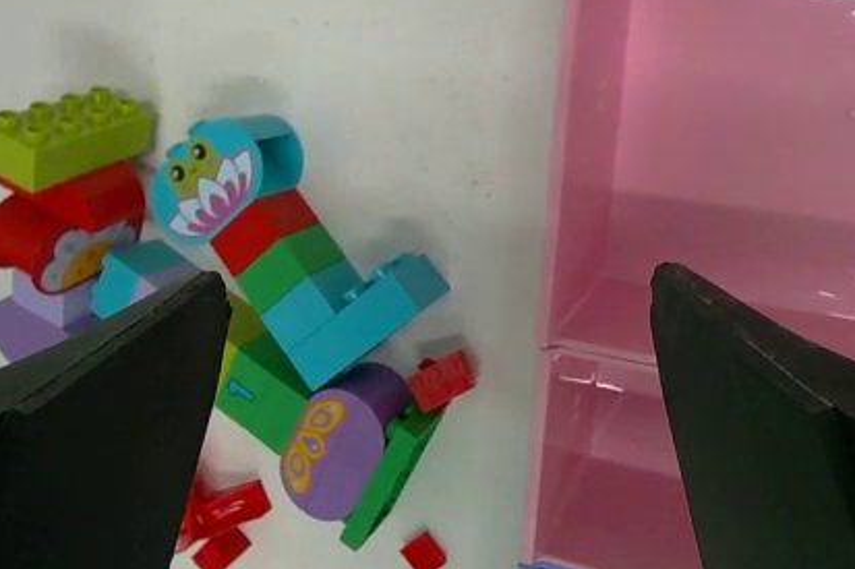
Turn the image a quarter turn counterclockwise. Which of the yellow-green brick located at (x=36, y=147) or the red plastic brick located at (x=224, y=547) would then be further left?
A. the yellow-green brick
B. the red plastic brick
A.

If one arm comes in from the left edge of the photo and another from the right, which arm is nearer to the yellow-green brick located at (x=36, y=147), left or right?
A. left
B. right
A.

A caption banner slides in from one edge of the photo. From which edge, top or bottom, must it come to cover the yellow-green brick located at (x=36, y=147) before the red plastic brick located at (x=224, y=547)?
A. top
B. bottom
A.

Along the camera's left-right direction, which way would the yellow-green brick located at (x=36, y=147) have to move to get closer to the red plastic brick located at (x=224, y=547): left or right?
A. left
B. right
B.

